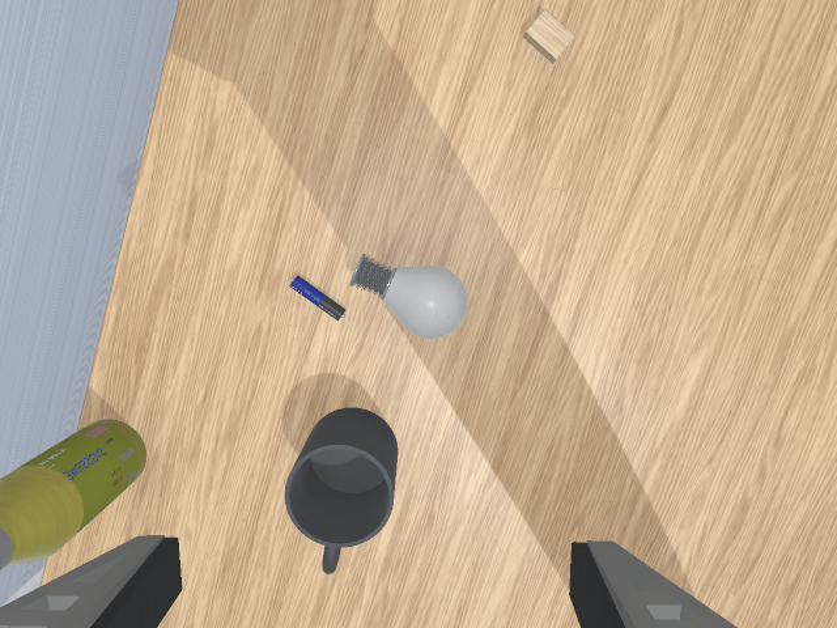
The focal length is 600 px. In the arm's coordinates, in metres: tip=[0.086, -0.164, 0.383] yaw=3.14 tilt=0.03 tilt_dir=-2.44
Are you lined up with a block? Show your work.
Block: pixel (548, 35)
Going straight down, the gripper lands at: (408, 306)
Offset right in the image ~ 0.096 m
Offset up in the image ~ 0.180 m
Image right, in the arm's axes = (cos(yaw), sin(yaw)) = (cos(3.14), sin(3.14)) = (-1.000, 0.002)
Image up, in the arm's axes = (-sin(yaw), cos(yaw)) = (-0.002, -1.000)
Move = offset right * image right + offset up * image up = 0.096 * (-1.000, 0.002) + 0.180 * (-0.002, -1.000) = (-0.096, -0.180) m
Target = tip + move = (0.086, -0.164) + (-0.096, -0.180) = (-0.010, -0.344) m
Length of the move = sqrt((-0.096)**2 + (-0.180)**2) = 0.204 m
Lined up (within 0.02 m)? 0.204 >= 0.02, so no
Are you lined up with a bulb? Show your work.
Bulb: pixel (416, 296)
Going straight down, the gripper lands at: (408, 306)
Offset right in the image ~ 0.005 m
Offset up in the image ~ 0.007 m
Image right, in the arm's axes = (cos(yaw), sin(yaw)) = (cos(3.14), sin(3.14)) = (-1.000, 0.002)
Image up, in the arm's axes = (-sin(yaw), cos(yaw)) = (-0.002, -1.000)
Move = offset right * image right + offset up * image up = 0.005 * (-1.000, 0.002) + 0.007 * (-0.002, -1.000) = (-0.005, -0.007) m
Target = tip + move = (0.086, -0.164) + (-0.005, -0.007) = (0.081, -0.171) m
Length of the move = sqrt((-0.005)**2 + (-0.007)**2) = 0.009 m
Lined up (within 0.02 m)? 0.009 < 0.02, so yes
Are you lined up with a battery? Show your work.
Battery: pixel (318, 297)
Going straight down, the gripper lands at: (408, 306)
Offset right in the image ~ -0.067 m
Offset up in the image ~ 0.002 m
Image right, in the arm's axes = (cos(yaw), sin(yaw)) = (cos(3.14), sin(3.14)) = (-1.000, 0.002)
Image up, in the arm's axes = (-sin(yaw), cos(yaw)) = (-0.002, -1.000)
Move = offset right * image right + offset up * image up = -0.067 * (-1.000, 0.002) + 0.002 * (-0.002, -1.000) = (0.067, -0.002) m
Target = tip + move = (0.086, -0.164) + (0.067, -0.002) = (0.153, -0.166) m
Length of the move = sqrt(0.067**2 + (-0.002)**2) = 0.067 m
Lined up (within 0.02 m)? 0.067 >= 0.02, so no
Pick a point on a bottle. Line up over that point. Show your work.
Bottle: pixel (66, 489)
Going straight down, the gripper lands at: (408, 306)
Offset right in the image ~ -0.211 m
Offset up in the image ~ -0.106 m
Image right, in the arm's axes = (cos(yaw), sin(yaw)) = (cos(3.14), sin(3.14)) = (-1.000, 0.002)
Image up, in the arm's axes = (-sin(yaw), cos(yaw)) = (-0.002, -1.000)
Move = offset right * image right + offset up * image up = -0.211 * (-1.000, 0.002) + (-0.106) * (-0.002, -1.000) = (0.211, 0.106) m
Target = tip + move = (0.086, -0.164) + (0.211, 0.106) = (0.297, -0.058) m
Length of the move = sqrt(0.211**2 + 0.106**2) = 0.236 m
Lined up before moving (within 0.02 m)? 0.236 >= 0.02, so no
